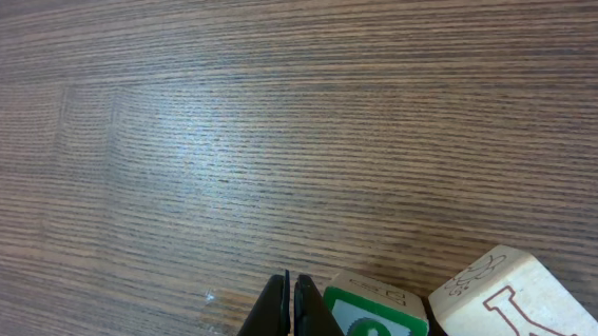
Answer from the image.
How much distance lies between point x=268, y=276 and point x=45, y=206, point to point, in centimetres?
12.7 centimetres.
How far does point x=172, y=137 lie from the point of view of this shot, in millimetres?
157 millimetres.
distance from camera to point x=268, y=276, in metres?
0.137 metres.
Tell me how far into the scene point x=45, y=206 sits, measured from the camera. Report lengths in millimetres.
173 millimetres.
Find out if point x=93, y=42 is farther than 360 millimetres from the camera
No.
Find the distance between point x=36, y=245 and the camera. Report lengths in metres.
0.172 metres.
